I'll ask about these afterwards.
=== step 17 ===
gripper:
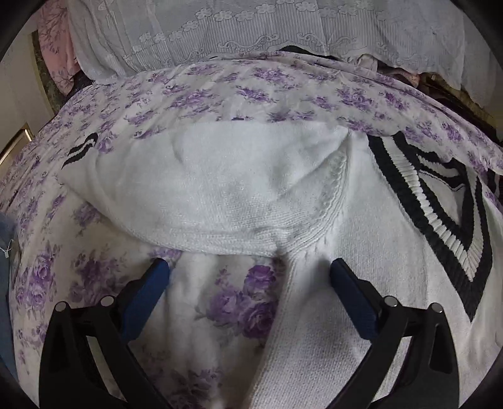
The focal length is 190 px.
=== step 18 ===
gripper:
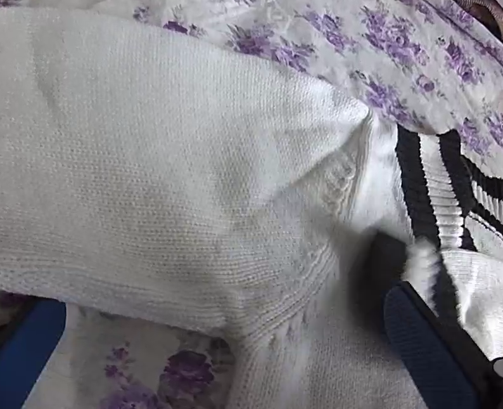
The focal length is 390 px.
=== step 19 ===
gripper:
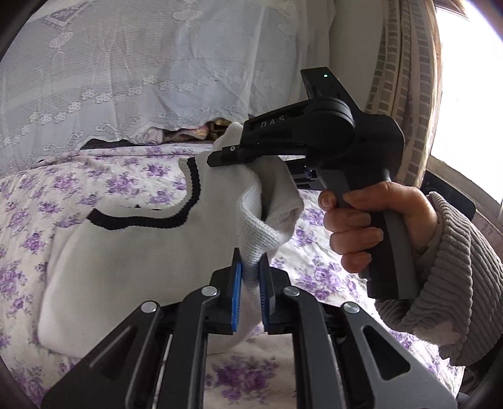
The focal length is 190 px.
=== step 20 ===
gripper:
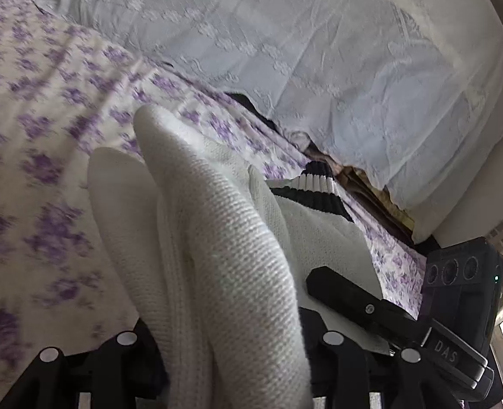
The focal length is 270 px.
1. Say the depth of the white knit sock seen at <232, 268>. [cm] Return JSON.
{"answer_cm": 7.0}
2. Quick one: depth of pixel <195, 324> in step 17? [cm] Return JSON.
{"answer_cm": 8.9}
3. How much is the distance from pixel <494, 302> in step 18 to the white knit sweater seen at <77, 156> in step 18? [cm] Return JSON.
{"answer_cm": 21.8}
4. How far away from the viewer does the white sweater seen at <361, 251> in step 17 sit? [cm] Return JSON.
{"answer_cm": 10.4}
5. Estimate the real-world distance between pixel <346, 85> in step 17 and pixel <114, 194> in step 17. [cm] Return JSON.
{"answer_cm": 38.8}
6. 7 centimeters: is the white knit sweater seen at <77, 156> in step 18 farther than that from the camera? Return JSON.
{"answer": true}
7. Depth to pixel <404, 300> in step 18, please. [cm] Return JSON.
{"answer_cm": 10.4}
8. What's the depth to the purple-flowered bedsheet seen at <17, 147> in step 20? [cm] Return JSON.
{"answer_cm": 18.4}
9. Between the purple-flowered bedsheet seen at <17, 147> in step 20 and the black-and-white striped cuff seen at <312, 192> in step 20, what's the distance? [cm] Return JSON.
{"answer_cm": 29.2}
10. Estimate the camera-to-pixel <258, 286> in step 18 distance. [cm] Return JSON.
{"answer_cm": 13.8}
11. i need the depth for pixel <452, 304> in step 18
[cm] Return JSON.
{"answer_cm": 16.9}
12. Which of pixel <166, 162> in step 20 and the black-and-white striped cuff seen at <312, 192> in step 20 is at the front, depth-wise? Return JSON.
{"answer": "pixel <166, 162> in step 20"}
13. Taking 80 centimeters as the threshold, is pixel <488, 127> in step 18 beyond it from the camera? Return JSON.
{"answer": false}
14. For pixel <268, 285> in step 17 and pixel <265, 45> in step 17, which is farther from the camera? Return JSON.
{"answer": "pixel <265, 45> in step 17"}
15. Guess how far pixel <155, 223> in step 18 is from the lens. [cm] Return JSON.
{"answer_cm": 13.2}
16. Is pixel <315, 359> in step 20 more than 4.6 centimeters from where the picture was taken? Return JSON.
{"answer": true}
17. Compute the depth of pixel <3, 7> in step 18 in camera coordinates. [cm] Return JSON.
{"answer_cm": 13.9}
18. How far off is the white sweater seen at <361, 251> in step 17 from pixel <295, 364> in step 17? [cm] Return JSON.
{"answer_cm": 7.7}
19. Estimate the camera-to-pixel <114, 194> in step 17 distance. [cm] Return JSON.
{"answer_cm": 12.8}
